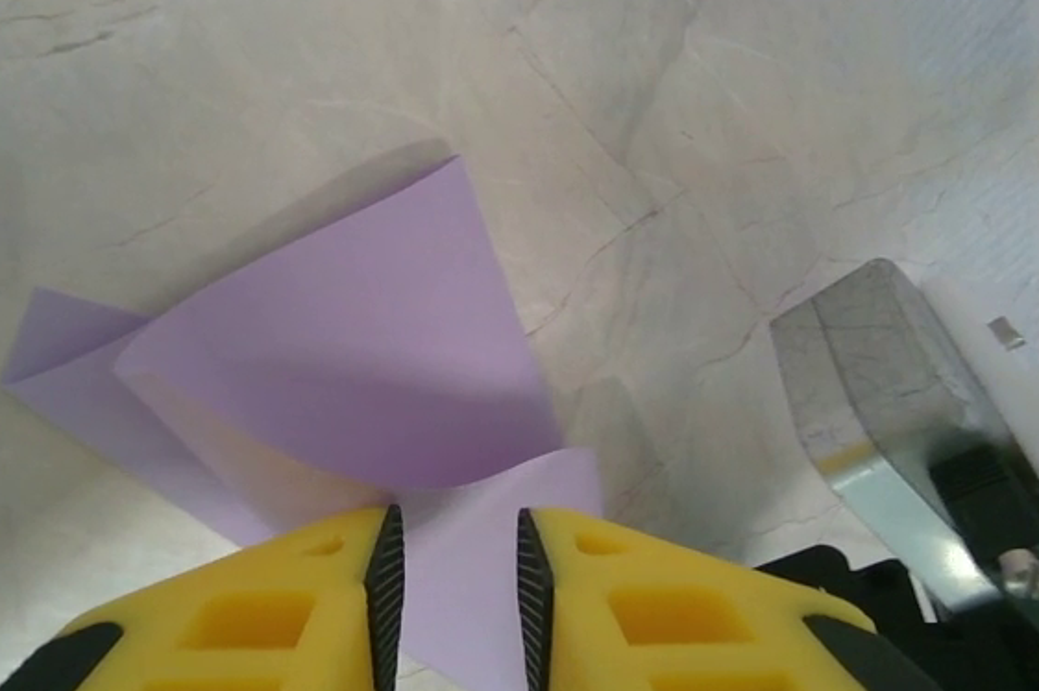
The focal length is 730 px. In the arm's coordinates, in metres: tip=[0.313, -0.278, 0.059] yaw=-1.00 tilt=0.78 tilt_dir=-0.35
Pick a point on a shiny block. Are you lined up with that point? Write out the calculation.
Shiny block: pixel (880, 379)
Where the gripper would land if lowered straight down: (345, 489)
Offset right in the image ~ 0.055 m
Offset up in the image ~ 0.018 m
Image right, in the arm's axes = (cos(yaw), sin(yaw)) = (cos(-1.00), sin(-1.00)) = (0.540, -0.841)
Image up, in the arm's axes = (-sin(yaw), cos(yaw)) = (0.841, 0.540)
Move = offset right * image right + offset up * image up = 0.055 * (0.540, -0.841) + 0.018 * (0.841, 0.540) = (0.045, -0.037) m
Goal = tip + move = (0.313, -0.278) + (0.045, -0.037) = (0.358, -0.315) m
Distance to move = sqrt(0.045**2 + (-0.037)**2) = 0.058 m
Lined up (within 0.02 m)? 0.058 >= 0.02, so no
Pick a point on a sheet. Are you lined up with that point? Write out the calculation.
Sheet: pixel (355, 361)
Where the gripper would land if lowered straight down: (345, 489)
Offset right in the image ~ 0.007 m
Offset up in the image ~ 0.019 m
Image right, in the arm's axes = (cos(yaw), sin(yaw)) = (cos(-1.00), sin(-1.00)) = (0.540, -0.841)
Image up, in the arm's axes = (-sin(yaw), cos(yaw)) = (0.841, 0.540)
Move = offset right * image right + offset up * image up = 0.007 * (0.540, -0.841) + 0.019 * (0.841, 0.540) = (0.020, 0.004) m
Goal = tip + move = (0.313, -0.278) + (0.020, 0.004) = (0.333, -0.274) m
Distance to move = sqrt(0.020**2 + 0.004**2) = 0.02040 m
Lined up (within 0.02 m)? 0.02040 >= 0.02, so no
